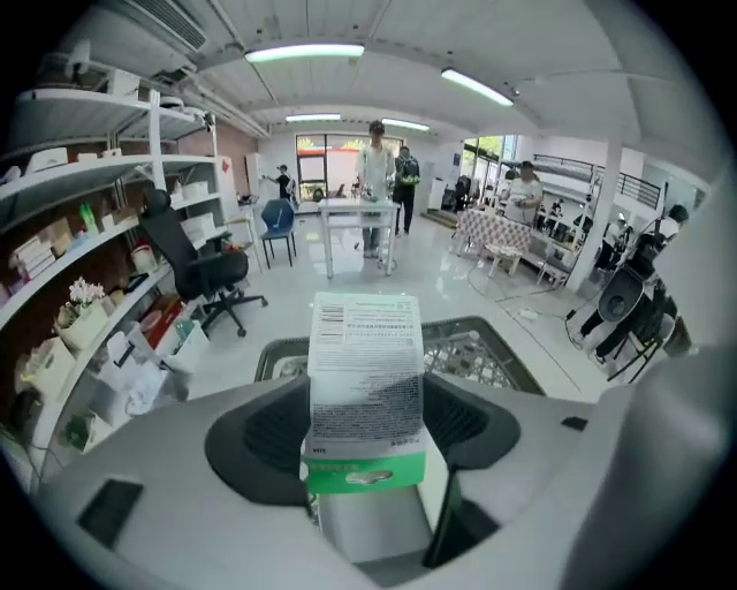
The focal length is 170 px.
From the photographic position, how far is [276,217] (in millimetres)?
2148

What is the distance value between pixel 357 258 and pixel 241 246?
1.543 metres

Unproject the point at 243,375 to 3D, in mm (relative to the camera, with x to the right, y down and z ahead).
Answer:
(-850, 561, 962)

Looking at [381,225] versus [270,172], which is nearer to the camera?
[381,225]

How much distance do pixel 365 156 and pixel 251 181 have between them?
406.4 centimetres

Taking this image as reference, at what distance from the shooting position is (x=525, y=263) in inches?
110.02

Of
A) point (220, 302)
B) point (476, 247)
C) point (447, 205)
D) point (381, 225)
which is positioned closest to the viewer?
point (220, 302)

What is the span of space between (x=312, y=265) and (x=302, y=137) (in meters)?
5.377

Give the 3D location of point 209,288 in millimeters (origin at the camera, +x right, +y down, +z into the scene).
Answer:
(-1194, -30, 1026)

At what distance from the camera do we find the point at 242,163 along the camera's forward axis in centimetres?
323.6

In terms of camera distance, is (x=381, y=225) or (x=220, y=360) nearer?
(x=220, y=360)

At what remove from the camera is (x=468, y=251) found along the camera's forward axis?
3022 millimetres

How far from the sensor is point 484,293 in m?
1.886

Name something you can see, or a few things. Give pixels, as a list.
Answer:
- office chair [205, 263]
- wire basket [475, 354]
- small package [363, 370]

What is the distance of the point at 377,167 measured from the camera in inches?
69.14

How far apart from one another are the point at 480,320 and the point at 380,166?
2023mm

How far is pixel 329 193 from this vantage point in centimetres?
576.8

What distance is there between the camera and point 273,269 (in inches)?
86.71
